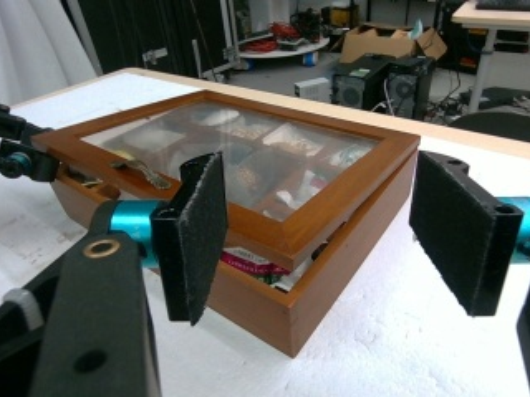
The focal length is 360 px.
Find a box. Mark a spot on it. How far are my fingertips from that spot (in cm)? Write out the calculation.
Where the fingertips would meet: at (319, 219), depth ~ 11.2 cm
Box: at (373, 37), depth ~ 232.0 cm
Ahead = object depth - fingertip depth = 232.0 - 11.2 = 220.8 cm
Right of the fingertips ~ 52.2 cm
Down from the fingertips ~ -104.7 cm
Distance = sqrt(ahead**2 + right**2 + down**2) = sqrt(220.8**2 + 52.2**2 + (-104.7)**2) = 249.9 cm
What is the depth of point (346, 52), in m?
2.481
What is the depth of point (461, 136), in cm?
46.5
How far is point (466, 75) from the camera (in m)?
2.432
